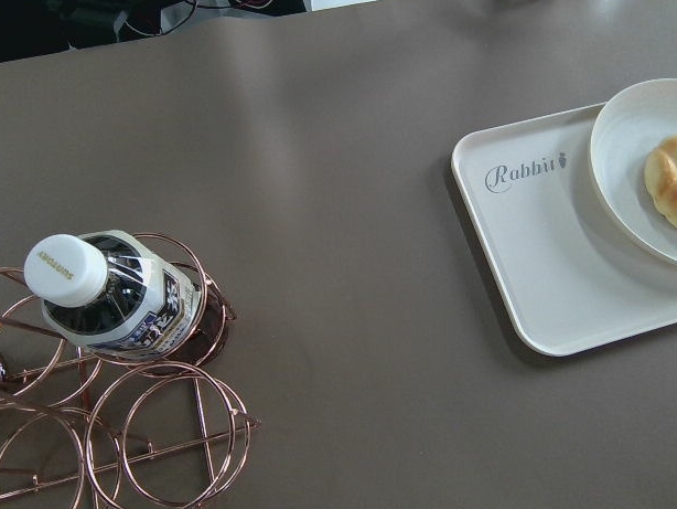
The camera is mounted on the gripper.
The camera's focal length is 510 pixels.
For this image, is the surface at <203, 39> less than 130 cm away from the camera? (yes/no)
yes
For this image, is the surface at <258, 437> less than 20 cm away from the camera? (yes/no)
no
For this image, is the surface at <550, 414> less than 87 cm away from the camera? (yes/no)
yes
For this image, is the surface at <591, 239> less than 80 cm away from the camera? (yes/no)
yes
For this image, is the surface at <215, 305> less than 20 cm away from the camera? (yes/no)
no
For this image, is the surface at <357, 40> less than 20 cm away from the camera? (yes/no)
no
